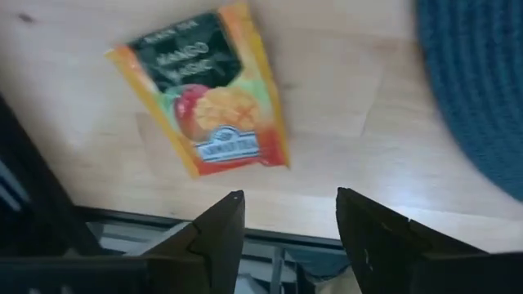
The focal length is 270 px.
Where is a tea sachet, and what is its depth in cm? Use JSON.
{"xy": [211, 90], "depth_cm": 11.2}
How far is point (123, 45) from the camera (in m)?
0.106
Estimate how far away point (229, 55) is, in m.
0.103
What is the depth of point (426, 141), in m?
0.124
